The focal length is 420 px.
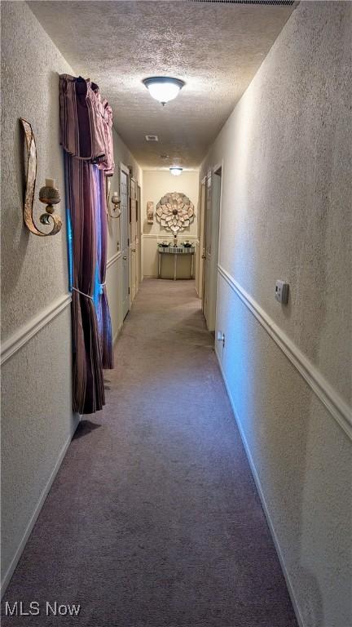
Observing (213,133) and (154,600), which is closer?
(154,600)

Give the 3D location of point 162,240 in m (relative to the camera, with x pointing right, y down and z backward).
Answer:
(-0.29, -1.57, -8.93)

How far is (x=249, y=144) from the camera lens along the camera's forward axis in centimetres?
257

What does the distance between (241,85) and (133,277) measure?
4.09m

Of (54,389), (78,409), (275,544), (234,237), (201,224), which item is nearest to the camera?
(275,544)

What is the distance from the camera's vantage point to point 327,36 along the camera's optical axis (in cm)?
129

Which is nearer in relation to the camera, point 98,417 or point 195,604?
point 195,604

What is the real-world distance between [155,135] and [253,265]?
2582 millimetres

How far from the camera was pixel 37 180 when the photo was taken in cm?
179

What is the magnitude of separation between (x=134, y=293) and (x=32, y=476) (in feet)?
16.2

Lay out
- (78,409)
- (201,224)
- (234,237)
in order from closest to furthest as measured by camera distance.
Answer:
(78,409) → (234,237) → (201,224)

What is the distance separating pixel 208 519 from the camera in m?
1.90

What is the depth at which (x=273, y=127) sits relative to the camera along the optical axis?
197cm

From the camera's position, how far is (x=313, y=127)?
1.40m

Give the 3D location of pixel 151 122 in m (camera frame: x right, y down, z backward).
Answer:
(-0.22, -1.72, -3.76)

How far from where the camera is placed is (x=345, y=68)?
45.0 inches

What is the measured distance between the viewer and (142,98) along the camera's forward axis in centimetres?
296

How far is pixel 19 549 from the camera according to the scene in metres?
1.63

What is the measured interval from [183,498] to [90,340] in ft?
3.54

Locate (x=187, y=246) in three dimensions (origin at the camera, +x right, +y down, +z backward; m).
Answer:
(0.23, -1.41, -8.72)

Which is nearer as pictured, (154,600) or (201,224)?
(154,600)

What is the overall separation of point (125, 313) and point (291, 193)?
393 centimetres

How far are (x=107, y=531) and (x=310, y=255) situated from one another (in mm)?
1433
